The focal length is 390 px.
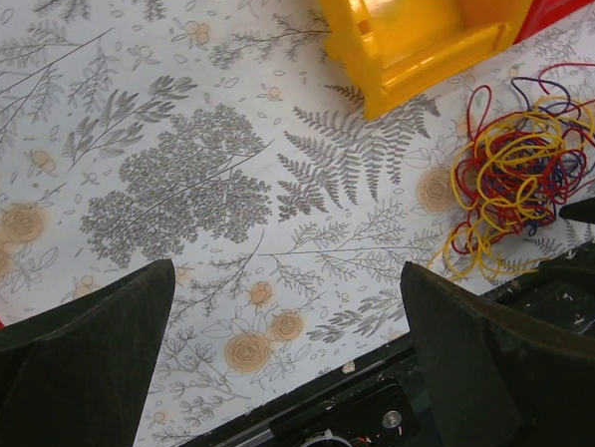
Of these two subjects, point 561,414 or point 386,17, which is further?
point 386,17

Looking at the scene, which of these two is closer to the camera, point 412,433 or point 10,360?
point 10,360

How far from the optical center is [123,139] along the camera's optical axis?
28.1 cm

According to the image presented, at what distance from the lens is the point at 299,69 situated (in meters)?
0.292

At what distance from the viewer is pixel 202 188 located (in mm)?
300

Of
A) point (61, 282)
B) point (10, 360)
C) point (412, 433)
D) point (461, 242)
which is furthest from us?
point (412, 433)

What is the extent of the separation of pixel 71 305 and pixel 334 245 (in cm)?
24.9

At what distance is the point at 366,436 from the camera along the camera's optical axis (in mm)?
379

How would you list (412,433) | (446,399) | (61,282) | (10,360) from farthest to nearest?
1. (412,433)
2. (61,282)
3. (446,399)
4. (10,360)

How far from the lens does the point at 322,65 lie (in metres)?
0.294

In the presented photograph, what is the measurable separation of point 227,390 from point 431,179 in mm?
255

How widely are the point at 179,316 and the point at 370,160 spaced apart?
0.662 feet

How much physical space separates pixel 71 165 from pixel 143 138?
55mm

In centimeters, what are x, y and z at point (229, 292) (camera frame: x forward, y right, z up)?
(32.3, -5.6, -5.7)

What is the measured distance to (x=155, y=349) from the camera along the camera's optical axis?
0.130 meters

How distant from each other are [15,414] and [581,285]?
0.339m

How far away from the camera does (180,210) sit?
0.986 feet

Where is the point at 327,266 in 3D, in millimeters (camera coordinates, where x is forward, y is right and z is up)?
(333, 25, -37)

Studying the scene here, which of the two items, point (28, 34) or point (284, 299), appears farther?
point (284, 299)

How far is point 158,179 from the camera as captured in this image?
0.292 metres

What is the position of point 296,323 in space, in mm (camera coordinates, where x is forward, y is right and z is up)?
(340, -1, -87)

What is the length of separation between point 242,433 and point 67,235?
23.2 cm

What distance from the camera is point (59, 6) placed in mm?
256
